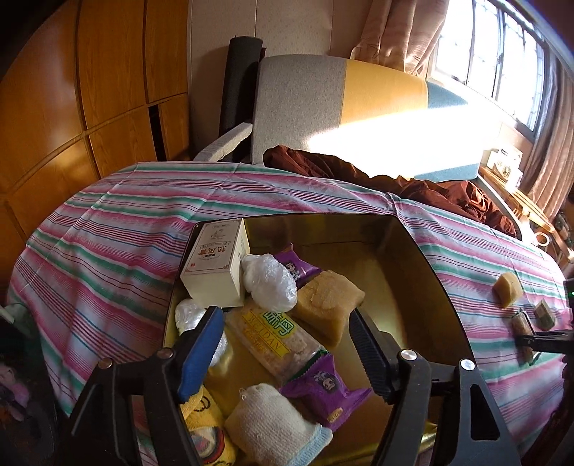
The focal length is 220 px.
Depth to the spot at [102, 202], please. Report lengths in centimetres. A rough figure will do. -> 39
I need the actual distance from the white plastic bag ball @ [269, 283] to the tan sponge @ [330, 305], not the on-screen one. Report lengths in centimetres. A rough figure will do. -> 6
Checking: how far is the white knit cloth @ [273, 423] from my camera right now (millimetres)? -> 116
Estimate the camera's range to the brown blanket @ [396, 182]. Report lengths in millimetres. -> 437
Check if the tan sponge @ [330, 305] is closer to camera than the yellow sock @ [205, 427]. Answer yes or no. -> No
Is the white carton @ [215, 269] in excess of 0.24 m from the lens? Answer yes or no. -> No
